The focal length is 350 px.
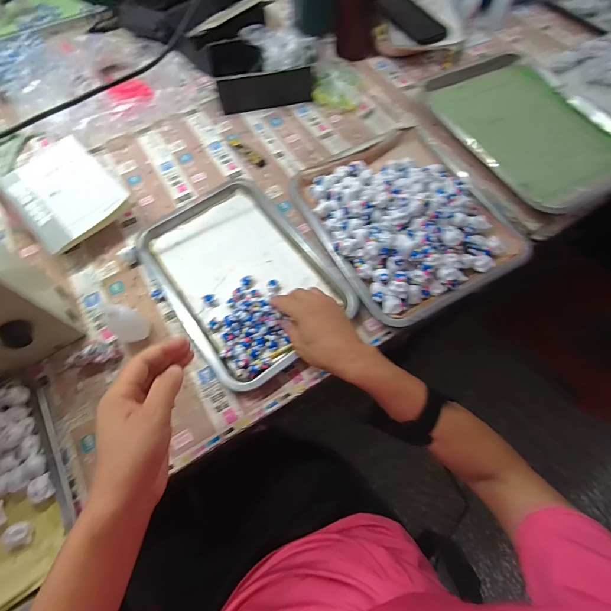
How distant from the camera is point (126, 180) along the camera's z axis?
604 mm

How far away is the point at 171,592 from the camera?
1.482ft

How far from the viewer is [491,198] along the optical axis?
0.54 meters

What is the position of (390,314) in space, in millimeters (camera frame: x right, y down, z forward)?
(114, 12, 471)

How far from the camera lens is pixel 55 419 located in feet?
1.43

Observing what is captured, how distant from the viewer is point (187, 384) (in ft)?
1.48

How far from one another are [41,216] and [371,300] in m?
0.50

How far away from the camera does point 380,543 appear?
40.7cm

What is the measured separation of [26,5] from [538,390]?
68.46 inches

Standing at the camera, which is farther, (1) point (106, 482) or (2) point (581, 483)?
(2) point (581, 483)

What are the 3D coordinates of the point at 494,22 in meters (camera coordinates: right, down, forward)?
(0.381, -0.568, 0.702)

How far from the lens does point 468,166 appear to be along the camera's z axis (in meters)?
0.56

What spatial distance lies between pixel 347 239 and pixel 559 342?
1062 mm

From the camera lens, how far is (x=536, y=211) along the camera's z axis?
1.642 feet

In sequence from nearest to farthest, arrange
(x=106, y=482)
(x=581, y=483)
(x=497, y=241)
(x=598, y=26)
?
(x=106, y=482), (x=497, y=241), (x=598, y=26), (x=581, y=483)

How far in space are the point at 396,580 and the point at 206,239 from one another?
498 millimetres

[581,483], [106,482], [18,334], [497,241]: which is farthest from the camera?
[581,483]

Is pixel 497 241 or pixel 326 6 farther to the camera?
pixel 326 6

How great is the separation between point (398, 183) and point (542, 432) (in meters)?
0.95

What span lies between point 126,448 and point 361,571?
28.5cm

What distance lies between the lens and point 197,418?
1.425ft

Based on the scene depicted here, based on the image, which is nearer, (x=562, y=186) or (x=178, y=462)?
(x=178, y=462)

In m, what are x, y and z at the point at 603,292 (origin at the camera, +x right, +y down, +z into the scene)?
(0.770, -0.033, 0.902)
